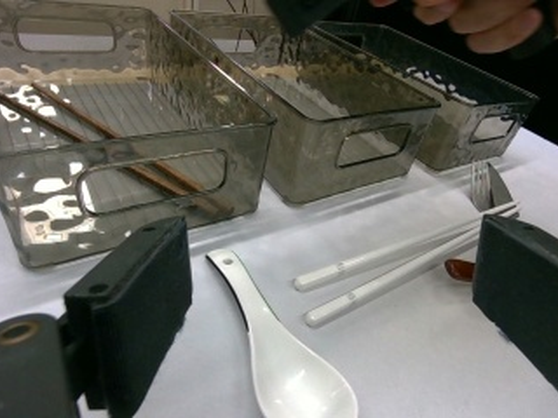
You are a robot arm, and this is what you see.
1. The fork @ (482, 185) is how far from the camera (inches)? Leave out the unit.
14.7
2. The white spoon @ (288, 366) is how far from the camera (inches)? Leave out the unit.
7.4
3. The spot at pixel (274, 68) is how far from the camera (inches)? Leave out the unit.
20.4
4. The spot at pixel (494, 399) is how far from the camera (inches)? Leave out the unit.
7.8
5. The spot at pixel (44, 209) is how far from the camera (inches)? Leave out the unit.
7.8
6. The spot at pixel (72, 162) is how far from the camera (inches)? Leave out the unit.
7.4
